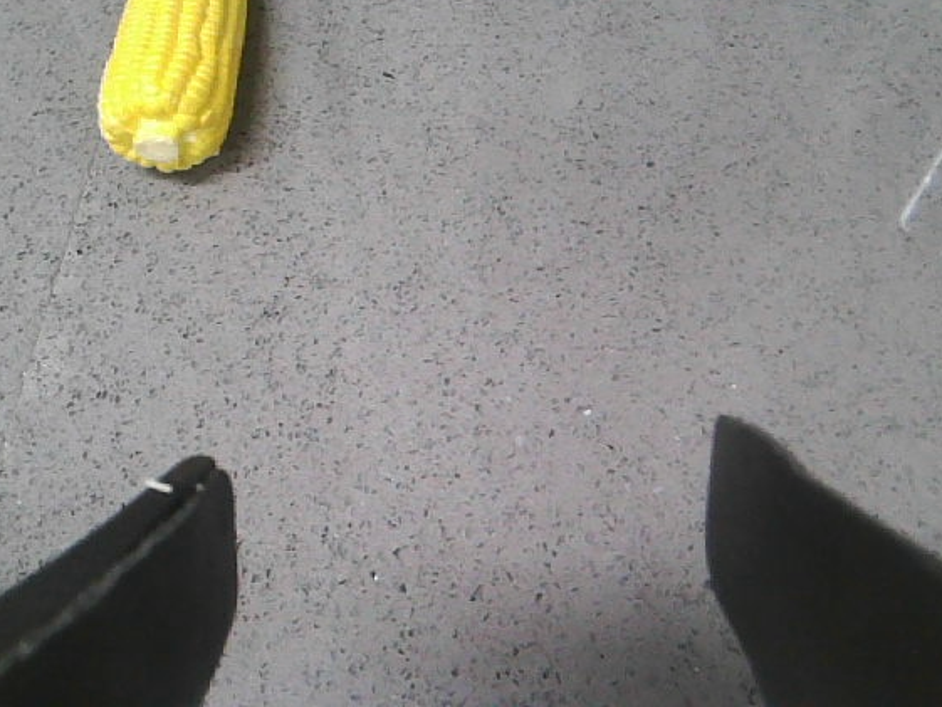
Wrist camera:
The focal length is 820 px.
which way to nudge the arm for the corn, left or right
left
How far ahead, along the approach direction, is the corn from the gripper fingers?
approx. 224 mm
